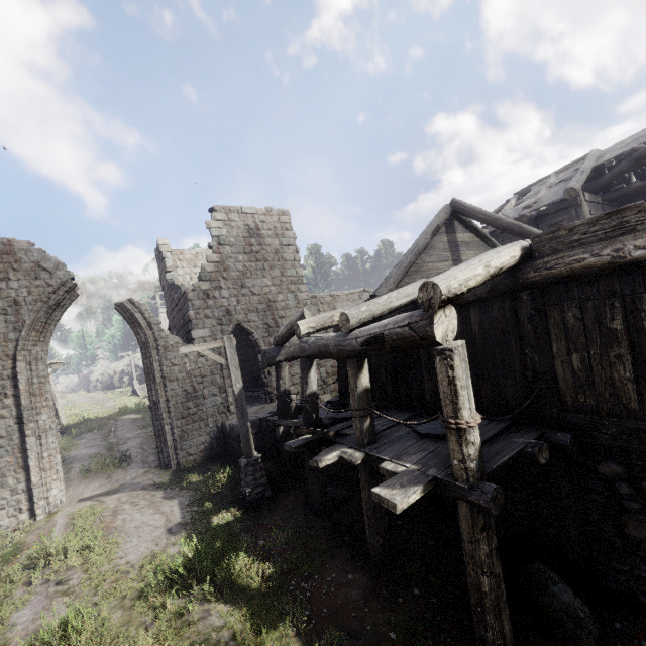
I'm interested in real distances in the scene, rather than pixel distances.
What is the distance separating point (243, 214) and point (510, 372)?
14006mm

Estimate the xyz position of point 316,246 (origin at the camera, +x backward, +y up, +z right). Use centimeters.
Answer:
(-5478, 1292, -111)

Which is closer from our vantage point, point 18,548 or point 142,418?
point 18,548

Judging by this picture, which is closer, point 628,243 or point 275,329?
point 628,243

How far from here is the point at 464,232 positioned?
1236 cm

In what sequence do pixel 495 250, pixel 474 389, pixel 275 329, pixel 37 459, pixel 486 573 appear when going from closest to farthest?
pixel 486 573
pixel 495 250
pixel 474 389
pixel 37 459
pixel 275 329

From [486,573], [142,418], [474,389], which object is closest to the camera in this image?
[486,573]

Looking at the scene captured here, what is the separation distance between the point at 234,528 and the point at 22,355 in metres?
9.03

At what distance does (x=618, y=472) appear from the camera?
180 inches

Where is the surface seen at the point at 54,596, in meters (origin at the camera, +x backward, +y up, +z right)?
(-6.56, -5.55, -5.47)

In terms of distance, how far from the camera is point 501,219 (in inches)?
438

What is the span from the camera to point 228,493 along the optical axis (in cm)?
986

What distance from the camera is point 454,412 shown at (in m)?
4.23

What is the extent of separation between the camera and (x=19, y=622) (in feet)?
19.8

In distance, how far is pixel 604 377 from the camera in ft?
15.2

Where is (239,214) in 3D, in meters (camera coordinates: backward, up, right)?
(-15.88, 5.33, -4.09)

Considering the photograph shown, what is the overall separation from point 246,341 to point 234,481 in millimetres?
11011

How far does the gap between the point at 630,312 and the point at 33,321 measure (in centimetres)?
1543

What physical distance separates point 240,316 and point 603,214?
42.7ft

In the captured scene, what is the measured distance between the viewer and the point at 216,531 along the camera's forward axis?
7.94 metres

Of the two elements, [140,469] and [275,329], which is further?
[275,329]

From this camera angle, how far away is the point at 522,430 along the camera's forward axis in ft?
17.6

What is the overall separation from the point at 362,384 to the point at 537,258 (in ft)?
11.9
